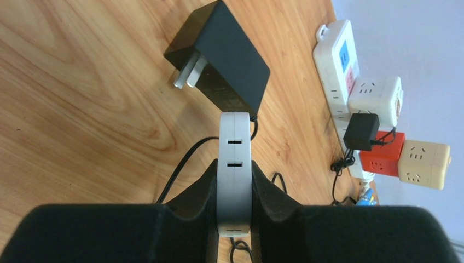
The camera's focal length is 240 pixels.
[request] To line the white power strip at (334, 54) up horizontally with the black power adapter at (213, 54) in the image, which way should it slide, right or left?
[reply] left
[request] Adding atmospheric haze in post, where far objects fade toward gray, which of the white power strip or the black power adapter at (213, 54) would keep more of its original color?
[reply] the black power adapter
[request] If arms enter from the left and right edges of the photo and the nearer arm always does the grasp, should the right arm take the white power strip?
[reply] yes
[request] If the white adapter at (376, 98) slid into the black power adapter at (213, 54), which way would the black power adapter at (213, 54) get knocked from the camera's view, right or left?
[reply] left
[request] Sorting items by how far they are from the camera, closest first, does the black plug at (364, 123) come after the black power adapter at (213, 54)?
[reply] yes
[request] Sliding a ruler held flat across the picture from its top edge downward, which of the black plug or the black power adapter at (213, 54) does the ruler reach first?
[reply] the black power adapter
